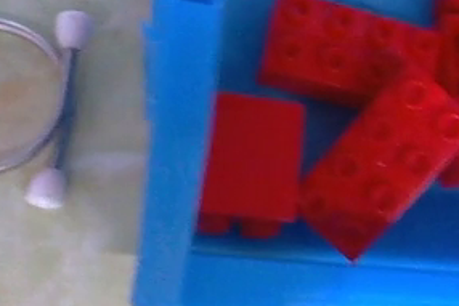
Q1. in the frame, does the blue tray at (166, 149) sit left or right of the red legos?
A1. Left.

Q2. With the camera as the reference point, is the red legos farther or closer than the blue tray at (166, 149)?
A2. Farther.

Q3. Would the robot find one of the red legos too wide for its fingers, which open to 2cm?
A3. Yes.

